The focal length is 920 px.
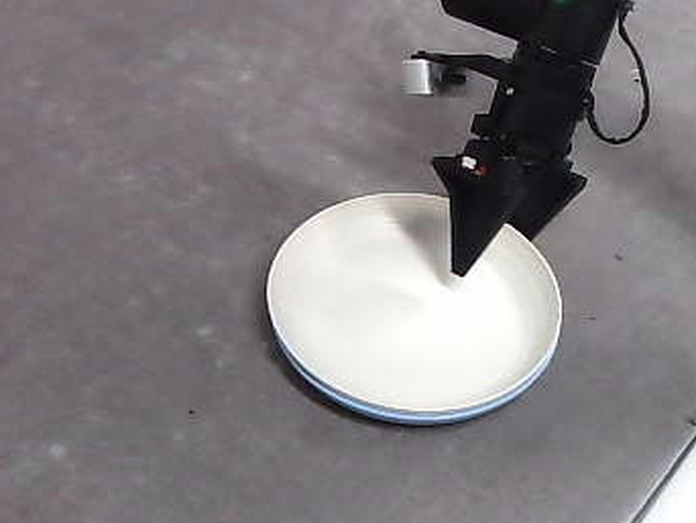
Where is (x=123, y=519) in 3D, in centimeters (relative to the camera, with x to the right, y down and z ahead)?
(-12.7, 14.8, 53.4)

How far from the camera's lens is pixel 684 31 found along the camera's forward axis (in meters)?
0.960

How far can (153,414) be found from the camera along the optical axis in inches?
23.16

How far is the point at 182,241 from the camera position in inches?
27.79

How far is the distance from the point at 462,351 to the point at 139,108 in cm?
36.9

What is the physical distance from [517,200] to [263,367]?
203 mm

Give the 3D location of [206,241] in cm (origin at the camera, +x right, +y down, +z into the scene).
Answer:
(-10.4, -1.4, 70.7)

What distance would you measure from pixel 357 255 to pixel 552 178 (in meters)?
0.152

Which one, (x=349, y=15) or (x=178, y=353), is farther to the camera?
(x=349, y=15)

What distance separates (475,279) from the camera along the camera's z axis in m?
0.671

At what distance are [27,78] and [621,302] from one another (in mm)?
535

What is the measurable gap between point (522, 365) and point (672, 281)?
167 mm

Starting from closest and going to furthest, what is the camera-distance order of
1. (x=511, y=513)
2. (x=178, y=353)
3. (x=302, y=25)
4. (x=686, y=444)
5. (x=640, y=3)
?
1. (x=511, y=513)
2. (x=686, y=444)
3. (x=178, y=353)
4. (x=302, y=25)
5. (x=640, y=3)

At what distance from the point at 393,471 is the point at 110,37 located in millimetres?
526

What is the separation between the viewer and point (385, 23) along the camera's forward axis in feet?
3.075

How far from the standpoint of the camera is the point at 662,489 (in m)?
0.560

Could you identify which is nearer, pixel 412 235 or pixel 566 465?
pixel 566 465

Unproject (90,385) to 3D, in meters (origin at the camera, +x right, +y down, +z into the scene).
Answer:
(-0.162, 0.080, 0.605)

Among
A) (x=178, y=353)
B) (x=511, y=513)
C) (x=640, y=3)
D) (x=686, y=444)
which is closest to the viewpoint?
(x=511, y=513)

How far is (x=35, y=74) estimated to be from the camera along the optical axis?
2.772ft

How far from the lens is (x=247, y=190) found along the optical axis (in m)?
0.750

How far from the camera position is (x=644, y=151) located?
2.650ft
